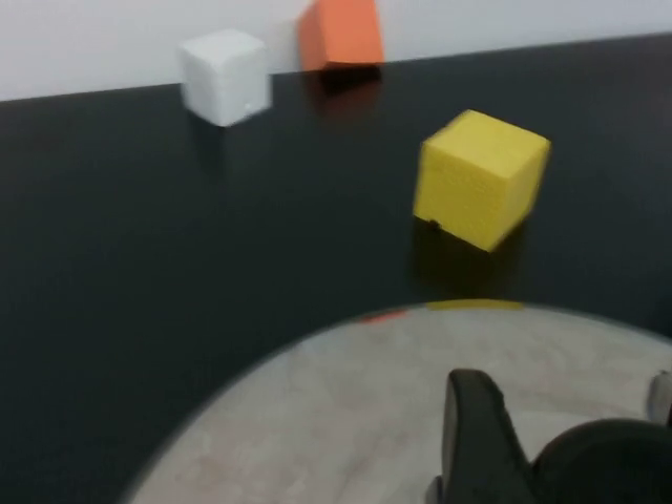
The range from the camera to the spot at (74,255) is 0.242 m.
The depth of the spot at (49,209) is 0.263 m.
From the viewpoint of this photo, the spot at (257,120) is 0.331 m away.
Measured from the camera, the spot at (591,111) is 0.363 m away.
In this image, the depth of the spot at (289,33) is roughly 0.382 m.
The depth of the spot at (151,392) is 0.197 m.
